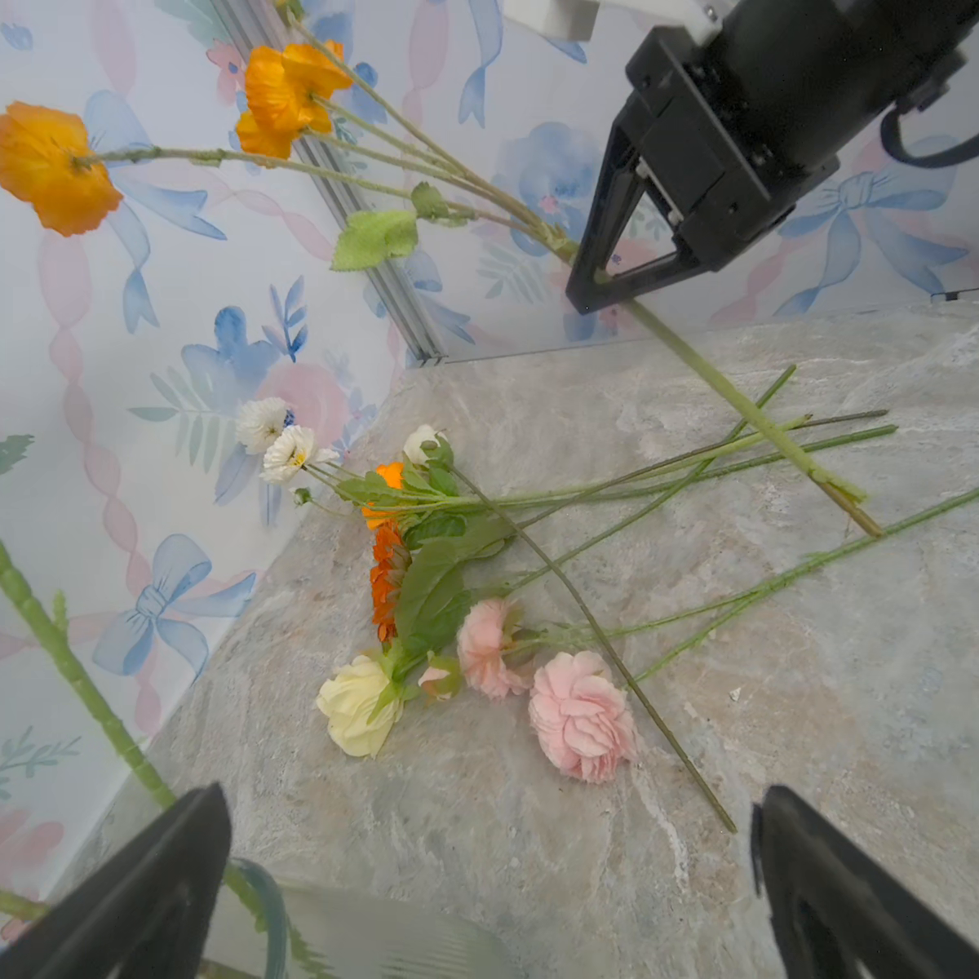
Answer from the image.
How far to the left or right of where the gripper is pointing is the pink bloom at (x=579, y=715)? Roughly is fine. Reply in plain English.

My estimate is 6 cm to the right.

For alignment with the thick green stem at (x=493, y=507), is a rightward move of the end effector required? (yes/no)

Yes

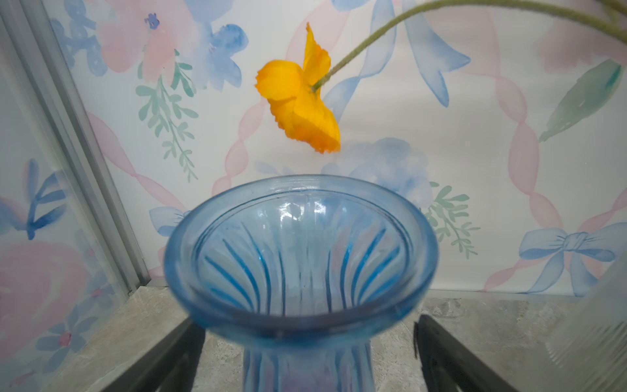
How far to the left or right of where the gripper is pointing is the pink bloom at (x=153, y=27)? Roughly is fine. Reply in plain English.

My estimate is 17 cm to the left.

